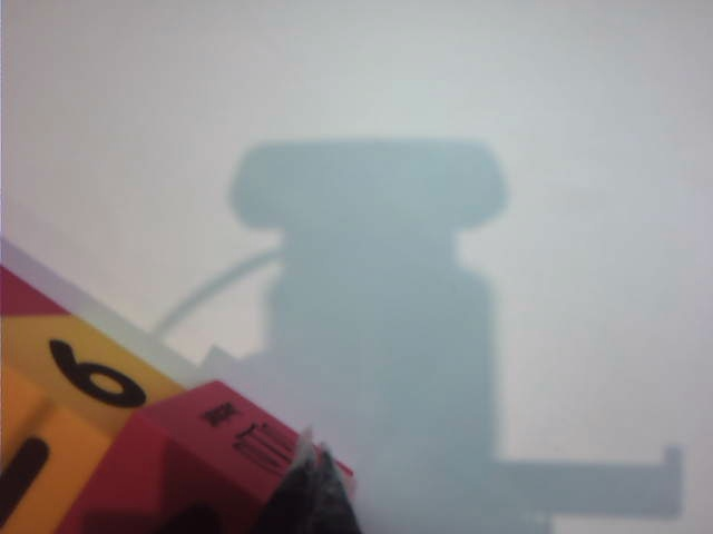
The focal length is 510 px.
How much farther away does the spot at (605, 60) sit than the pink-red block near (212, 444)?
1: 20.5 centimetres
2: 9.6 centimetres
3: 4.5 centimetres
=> 3
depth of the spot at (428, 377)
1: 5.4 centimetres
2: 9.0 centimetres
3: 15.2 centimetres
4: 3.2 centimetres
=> 3
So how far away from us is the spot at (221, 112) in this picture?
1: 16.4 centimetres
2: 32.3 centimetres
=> 1
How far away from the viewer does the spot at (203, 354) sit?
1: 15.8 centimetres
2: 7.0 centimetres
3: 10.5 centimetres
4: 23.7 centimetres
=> 1
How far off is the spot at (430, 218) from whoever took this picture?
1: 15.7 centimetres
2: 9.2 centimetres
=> 1
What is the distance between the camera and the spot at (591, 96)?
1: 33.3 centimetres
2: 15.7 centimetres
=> 2
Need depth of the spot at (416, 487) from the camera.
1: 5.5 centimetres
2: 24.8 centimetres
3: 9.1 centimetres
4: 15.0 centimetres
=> 4
